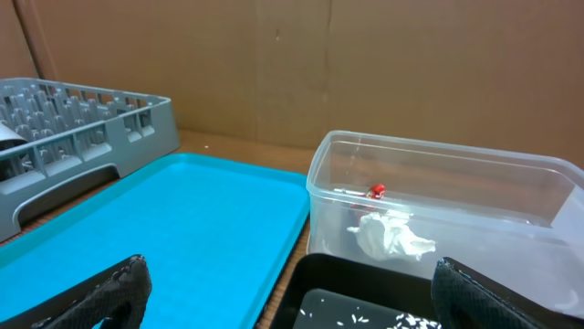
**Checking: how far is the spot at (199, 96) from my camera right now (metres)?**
0.691m, roughly.

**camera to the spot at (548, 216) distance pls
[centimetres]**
Its depth is about 38.5cm.

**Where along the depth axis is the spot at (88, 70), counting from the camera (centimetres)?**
The spot at (88, 70) sits about 79.2cm away.

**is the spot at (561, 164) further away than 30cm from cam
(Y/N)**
Y.

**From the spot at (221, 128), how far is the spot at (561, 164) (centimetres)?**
Straight line: 61.5cm.

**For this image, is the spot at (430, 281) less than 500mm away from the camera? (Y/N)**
Y.

